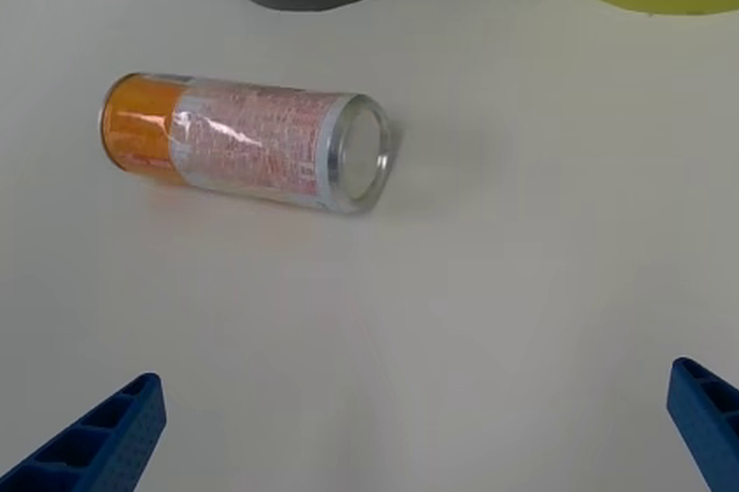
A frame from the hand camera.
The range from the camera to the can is 29.4 cm.
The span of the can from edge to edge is 5.2 cm.
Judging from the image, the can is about 14.0 cm long.
